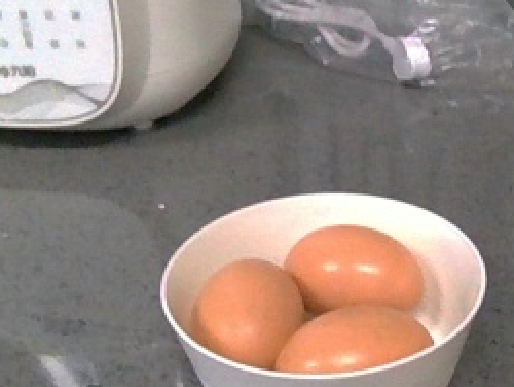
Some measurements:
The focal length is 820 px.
Input: Should a person facing the camera turn left to look at the egg at (356,338)?
Output: yes
Input: If the egg at (356,338) swapped spots with whatever lies at the centre of the frame, would the egg at (356,338) head right or left?
Output: left
